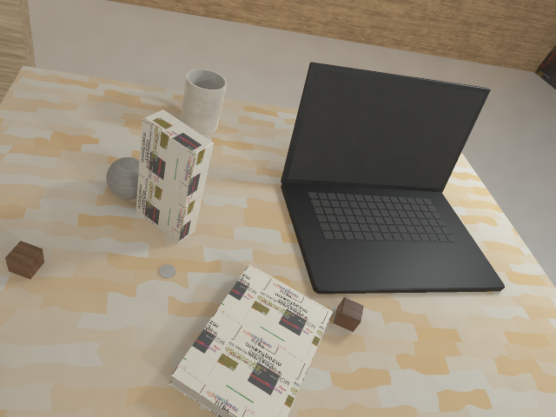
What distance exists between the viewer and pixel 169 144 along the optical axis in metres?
0.535

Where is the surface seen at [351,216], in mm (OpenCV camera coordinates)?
(130, 15, 772)

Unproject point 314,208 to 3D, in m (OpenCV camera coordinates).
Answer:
(0.064, 0.001, 0.759)

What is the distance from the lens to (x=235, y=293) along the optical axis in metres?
0.573

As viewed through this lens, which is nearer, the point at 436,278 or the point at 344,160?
the point at 436,278

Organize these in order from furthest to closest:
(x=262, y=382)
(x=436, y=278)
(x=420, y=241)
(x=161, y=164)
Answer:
(x=420, y=241) > (x=436, y=278) > (x=161, y=164) > (x=262, y=382)

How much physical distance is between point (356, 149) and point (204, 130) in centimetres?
29.6

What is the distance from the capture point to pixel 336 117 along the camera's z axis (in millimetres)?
747

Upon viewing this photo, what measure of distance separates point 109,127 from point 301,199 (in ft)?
1.254

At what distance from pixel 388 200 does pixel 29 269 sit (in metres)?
0.621

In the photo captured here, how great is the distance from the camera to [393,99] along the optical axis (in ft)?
2.490

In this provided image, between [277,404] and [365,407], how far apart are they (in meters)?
0.124

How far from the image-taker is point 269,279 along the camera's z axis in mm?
606

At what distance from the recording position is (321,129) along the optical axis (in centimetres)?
75.1

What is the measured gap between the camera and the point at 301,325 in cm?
56.8

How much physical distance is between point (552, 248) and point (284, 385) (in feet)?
6.648

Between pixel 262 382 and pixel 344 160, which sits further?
pixel 344 160

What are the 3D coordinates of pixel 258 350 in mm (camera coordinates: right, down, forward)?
(-24, 174, 524)

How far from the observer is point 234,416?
0.461 metres

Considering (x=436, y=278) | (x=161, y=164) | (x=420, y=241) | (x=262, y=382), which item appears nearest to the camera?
(x=262, y=382)

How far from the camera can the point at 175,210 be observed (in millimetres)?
598

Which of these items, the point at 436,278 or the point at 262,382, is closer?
the point at 262,382

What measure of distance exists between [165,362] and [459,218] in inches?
24.58
